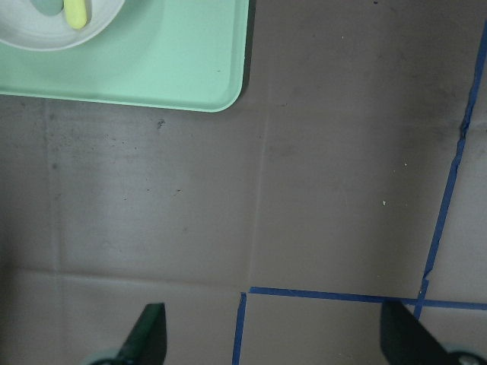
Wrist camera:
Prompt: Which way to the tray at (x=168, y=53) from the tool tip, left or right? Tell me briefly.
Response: Should be left.

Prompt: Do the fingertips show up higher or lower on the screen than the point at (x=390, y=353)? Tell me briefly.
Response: The fingertips are higher in the photo.

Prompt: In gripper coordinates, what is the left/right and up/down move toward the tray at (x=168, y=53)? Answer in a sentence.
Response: Move the gripper 9.7 cm left and 17.5 cm up.

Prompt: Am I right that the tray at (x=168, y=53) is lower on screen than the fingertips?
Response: No.

